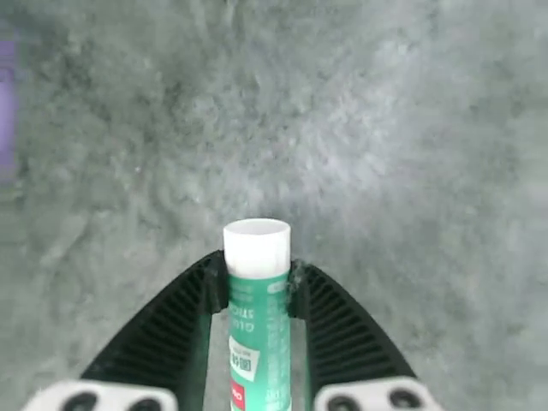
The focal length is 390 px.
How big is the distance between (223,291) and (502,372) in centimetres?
12.2

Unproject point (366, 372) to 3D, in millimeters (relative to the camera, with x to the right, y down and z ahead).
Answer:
(18, 36, 84)

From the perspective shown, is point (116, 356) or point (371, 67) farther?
point (371, 67)

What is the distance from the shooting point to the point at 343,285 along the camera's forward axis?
0.475 feet

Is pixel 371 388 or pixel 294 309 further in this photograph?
pixel 294 309

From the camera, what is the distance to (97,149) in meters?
0.13

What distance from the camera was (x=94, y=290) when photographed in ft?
0.46

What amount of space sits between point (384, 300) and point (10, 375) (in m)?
0.14

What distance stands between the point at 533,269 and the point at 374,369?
10.0 cm

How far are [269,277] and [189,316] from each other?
0.03 metres

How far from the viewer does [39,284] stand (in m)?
0.14

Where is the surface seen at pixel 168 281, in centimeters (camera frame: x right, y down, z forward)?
(-4.1, 2.7, 14.0)

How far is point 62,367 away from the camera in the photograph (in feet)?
0.47

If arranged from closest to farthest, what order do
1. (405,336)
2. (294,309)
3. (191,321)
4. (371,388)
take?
(371,388) < (191,321) < (294,309) < (405,336)

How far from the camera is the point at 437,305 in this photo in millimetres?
149

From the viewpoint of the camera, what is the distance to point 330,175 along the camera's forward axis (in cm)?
13.6

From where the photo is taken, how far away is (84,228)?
0.439 feet

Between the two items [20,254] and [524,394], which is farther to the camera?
[524,394]

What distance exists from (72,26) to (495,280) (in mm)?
172

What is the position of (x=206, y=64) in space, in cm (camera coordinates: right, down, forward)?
(-2.5, -4.6, 12.5)

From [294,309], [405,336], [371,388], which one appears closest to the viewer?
[371,388]

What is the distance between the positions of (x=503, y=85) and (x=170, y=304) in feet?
0.42

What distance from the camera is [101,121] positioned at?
12.7cm
